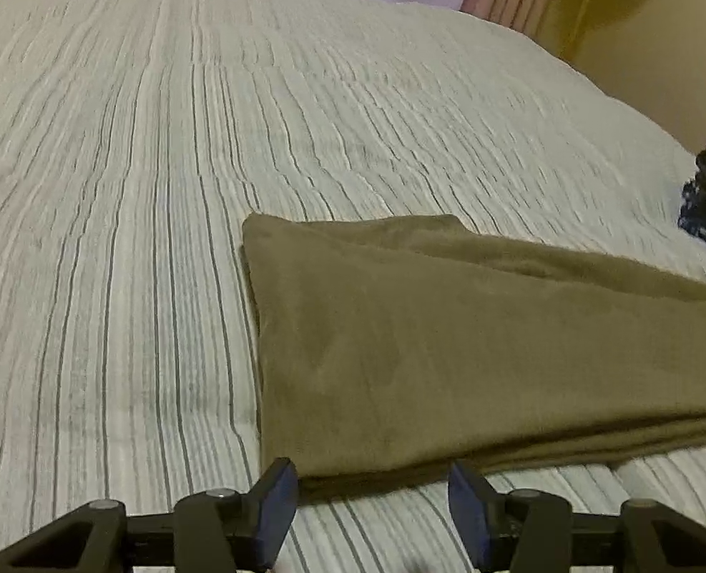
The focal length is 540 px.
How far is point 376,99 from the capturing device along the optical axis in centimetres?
66.8

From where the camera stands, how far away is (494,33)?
1.371 metres

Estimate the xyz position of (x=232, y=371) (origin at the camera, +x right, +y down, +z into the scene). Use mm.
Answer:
(-59, 40, 257)

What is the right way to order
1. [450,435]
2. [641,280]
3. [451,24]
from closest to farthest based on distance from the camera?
[450,435] → [641,280] → [451,24]

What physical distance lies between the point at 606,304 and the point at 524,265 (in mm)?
67

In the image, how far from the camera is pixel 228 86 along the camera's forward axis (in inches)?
23.34

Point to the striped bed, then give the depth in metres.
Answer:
[61, 206], 0.346 metres

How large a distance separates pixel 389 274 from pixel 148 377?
15.1cm

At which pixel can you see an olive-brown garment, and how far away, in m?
(476,349), 0.285 m

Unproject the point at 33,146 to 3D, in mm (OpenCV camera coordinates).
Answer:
(-280, -130, 406)

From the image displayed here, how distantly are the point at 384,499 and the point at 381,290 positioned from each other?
0.126 metres

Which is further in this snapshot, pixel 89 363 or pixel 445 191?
pixel 445 191

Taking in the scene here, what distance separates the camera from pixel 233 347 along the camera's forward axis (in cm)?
26.8

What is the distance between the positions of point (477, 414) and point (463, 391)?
0.65 inches

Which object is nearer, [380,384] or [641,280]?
[380,384]

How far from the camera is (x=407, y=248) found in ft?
1.202

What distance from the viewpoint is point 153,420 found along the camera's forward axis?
0.737 ft

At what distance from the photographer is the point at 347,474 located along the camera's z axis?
0.216 m

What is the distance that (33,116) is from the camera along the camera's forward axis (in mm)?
450
